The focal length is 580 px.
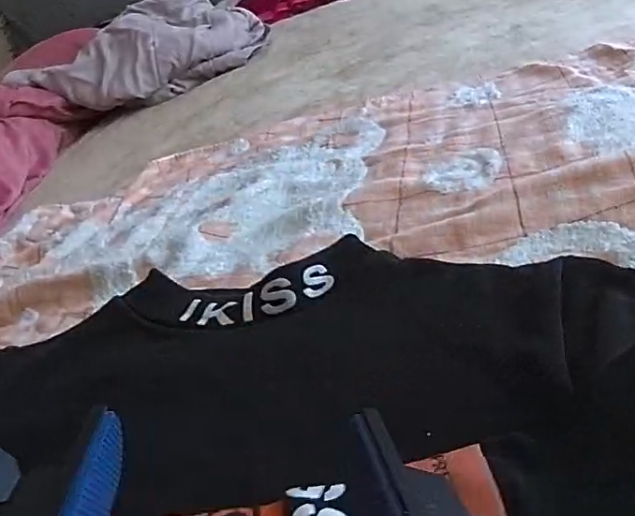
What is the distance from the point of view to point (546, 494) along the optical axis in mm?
168

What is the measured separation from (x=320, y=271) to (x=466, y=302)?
0.092 meters

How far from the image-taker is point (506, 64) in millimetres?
590

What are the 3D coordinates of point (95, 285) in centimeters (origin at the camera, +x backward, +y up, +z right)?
(-43.1, -2.1, -17.5)

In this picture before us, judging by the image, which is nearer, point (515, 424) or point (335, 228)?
point (515, 424)

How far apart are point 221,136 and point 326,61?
274 mm

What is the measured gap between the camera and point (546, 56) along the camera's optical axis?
57.5 centimetres

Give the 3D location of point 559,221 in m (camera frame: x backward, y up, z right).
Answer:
(-0.313, 0.022, 0.141)

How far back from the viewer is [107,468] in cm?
10.2

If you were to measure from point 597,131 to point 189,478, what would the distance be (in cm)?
36.1

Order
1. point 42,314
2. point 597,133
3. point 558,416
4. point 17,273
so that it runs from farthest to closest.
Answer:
point 17,273, point 42,314, point 597,133, point 558,416

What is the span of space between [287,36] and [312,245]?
99.9 cm

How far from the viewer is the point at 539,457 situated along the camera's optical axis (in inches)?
7.14

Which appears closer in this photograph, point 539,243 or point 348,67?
point 539,243

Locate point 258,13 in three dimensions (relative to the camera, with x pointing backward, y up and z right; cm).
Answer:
(-156.9, 71.4, -15.6)

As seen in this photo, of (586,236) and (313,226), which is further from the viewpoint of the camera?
(313,226)

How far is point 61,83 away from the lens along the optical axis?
1.082 meters

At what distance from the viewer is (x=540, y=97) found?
47.7 cm

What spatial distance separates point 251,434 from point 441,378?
85 millimetres

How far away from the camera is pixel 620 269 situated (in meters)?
0.249

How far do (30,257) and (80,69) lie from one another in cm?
69.6

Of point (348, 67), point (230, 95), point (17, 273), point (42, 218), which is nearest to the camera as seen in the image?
point (17, 273)

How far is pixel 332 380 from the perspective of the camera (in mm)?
253
